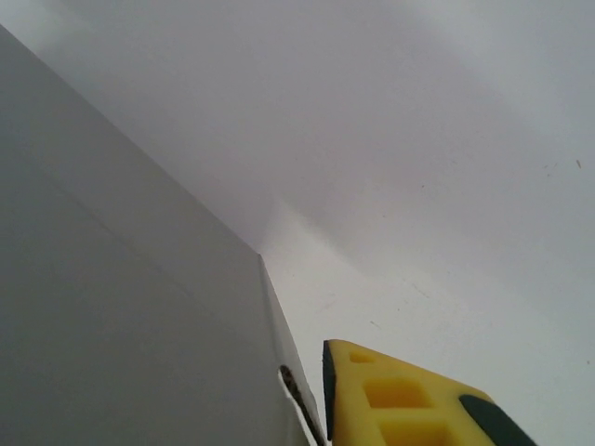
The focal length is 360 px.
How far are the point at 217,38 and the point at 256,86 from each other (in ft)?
0.10

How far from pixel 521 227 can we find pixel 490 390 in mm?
106

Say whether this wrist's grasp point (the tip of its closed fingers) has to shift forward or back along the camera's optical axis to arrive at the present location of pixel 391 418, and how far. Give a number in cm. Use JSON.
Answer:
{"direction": "back", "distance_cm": 3.5}

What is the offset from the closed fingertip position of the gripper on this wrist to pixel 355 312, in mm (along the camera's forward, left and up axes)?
(118, -32, -17)

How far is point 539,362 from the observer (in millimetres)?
234

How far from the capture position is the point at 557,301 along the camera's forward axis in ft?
0.76

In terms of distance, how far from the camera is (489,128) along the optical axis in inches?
8.45

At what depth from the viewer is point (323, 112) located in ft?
0.65

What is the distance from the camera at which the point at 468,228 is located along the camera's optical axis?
218mm

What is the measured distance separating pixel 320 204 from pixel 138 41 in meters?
0.12

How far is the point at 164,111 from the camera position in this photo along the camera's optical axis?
0.19 m

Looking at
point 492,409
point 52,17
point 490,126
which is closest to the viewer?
point 492,409

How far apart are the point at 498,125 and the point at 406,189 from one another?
6.9 centimetres

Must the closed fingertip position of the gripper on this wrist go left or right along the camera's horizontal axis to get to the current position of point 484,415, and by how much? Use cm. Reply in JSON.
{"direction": "right", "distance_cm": 2.9}

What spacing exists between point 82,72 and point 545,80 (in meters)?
0.26

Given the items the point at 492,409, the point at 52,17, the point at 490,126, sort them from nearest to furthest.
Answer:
the point at 492,409
the point at 52,17
the point at 490,126

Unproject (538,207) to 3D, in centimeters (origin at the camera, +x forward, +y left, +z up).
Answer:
(22.4, -14.9, 0.9)

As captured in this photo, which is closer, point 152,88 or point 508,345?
point 152,88

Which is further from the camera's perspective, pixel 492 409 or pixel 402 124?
pixel 402 124

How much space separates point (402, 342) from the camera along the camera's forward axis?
0.715 feet

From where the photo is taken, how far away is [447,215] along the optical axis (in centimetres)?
21.5

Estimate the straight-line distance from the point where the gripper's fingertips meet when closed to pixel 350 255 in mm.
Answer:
119

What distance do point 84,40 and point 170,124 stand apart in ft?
0.19

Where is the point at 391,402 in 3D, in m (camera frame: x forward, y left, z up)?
(0.073, -0.019, -0.036)

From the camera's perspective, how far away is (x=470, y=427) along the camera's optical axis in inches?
2.17

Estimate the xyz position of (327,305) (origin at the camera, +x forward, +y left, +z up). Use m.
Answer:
(0.209, -0.016, -0.047)

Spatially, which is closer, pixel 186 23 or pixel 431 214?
pixel 186 23
